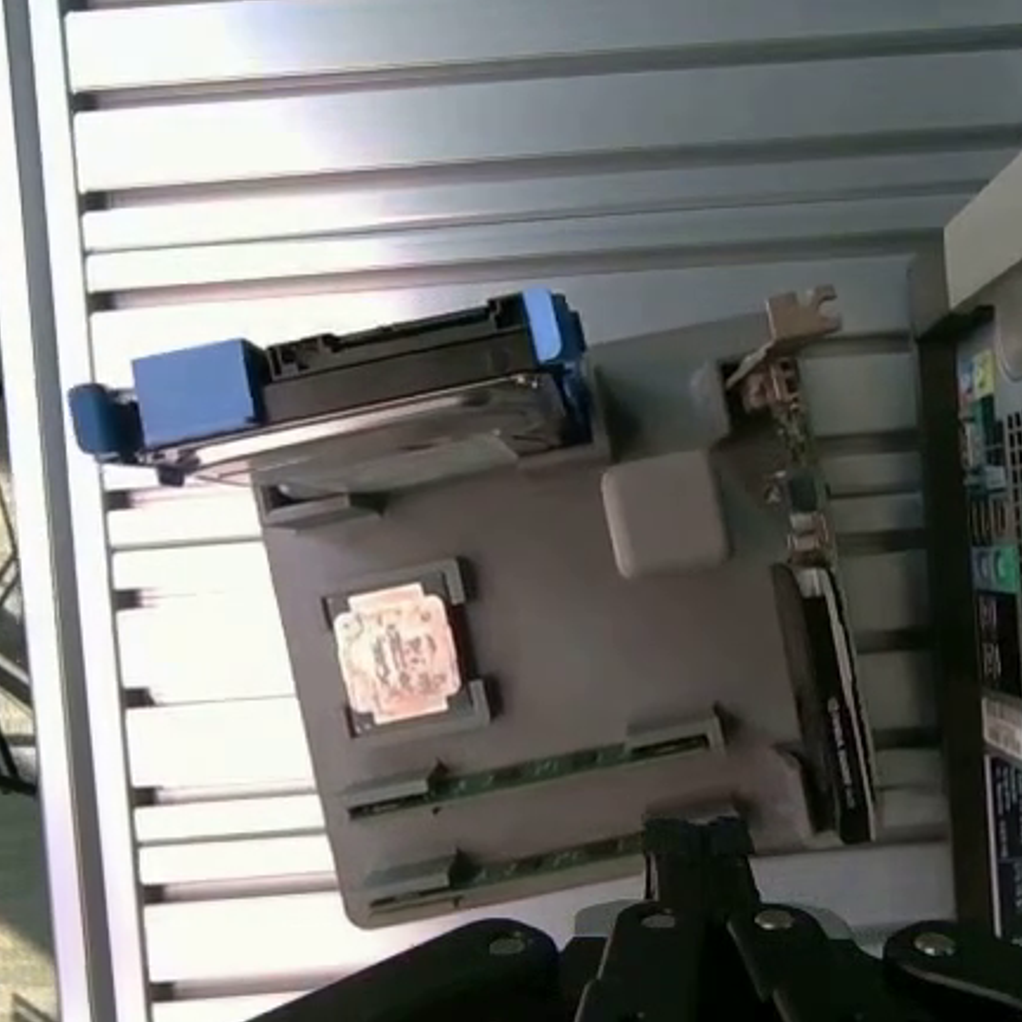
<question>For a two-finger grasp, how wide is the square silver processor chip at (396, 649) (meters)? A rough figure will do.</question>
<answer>Approximately 0.04 m</answer>
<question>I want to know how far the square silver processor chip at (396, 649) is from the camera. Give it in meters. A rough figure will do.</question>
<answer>Approximately 0.35 m</answer>
